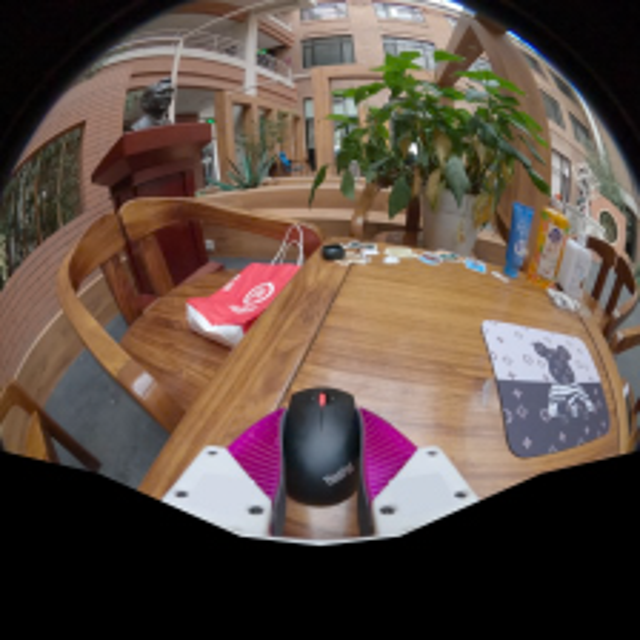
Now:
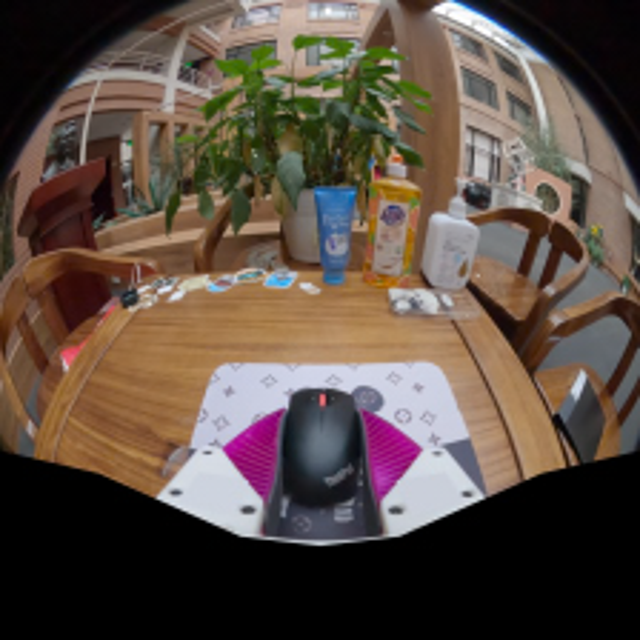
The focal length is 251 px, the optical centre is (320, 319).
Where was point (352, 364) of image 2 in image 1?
[550, 332]
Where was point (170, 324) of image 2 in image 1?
[406, 283]
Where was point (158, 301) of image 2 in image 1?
[372, 261]
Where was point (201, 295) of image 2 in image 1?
[417, 264]
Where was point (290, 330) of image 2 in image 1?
[508, 304]
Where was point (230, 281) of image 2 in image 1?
[434, 257]
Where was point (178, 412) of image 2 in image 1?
[469, 354]
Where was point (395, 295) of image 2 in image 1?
[552, 293]
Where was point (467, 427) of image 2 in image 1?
[598, 377]
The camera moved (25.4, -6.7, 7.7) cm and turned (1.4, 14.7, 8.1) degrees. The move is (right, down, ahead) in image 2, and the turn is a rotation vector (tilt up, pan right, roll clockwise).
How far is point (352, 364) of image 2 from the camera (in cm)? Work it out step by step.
In image 1: (550, 332)
Lens distortion: too large to triangulate
Depth ≈ 27.3 cm
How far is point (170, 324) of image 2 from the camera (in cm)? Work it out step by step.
In image 1: (406, 283)
Lens distortion: too large to triangulate
Depth ≈ 32.8 cm
